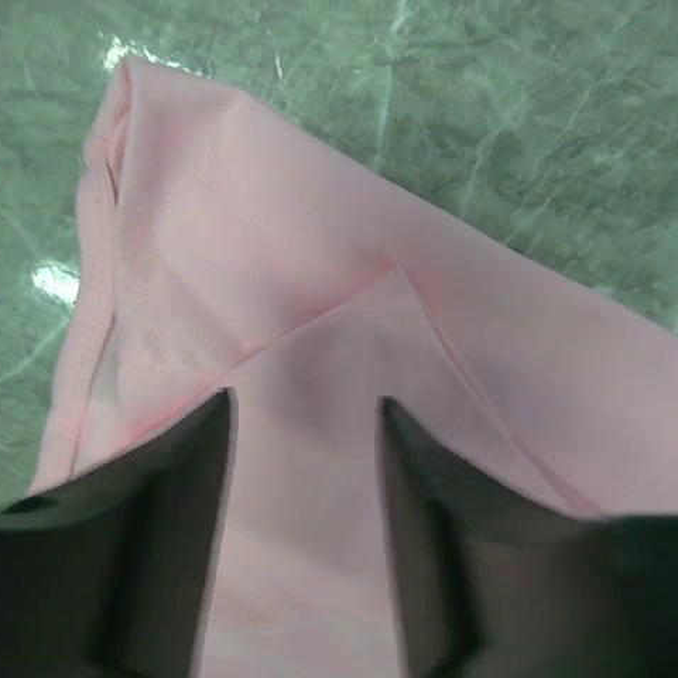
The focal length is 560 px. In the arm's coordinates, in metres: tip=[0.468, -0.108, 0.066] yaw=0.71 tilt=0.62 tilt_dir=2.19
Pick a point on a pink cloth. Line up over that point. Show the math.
Pink cloth: pixel (254, 264)
Spot straight below the gripper: (302, 354)
Offset right in the image ≈ -0.016 m
Offset up in the image ≈ 0.032 m
Image right, in the arm's axes = (cos(yaw), sin(yaw)) = (cos(0.71), sin(0.71)) = (0.758, 0.652)
Image up, in the arm's axes = (-sin(yaw), cos(yaw)) = (-0.652, 0.758)
Move = offset right × image right + offset up × image up = -0.016 × (0.758, 0.652) + 0.032 × (-0.652, 0.758) = (-0.033, 0.014) m
Target = tip + move = (0.468, -0.108) + (-0.033, 0.014) = (0.435, -0.094) m
Distance to move = √((-0.033)² + 0.014²) = 0.036 m
Lined up already (within 0.02 m)? 0.036 ≥ 0.02, so no
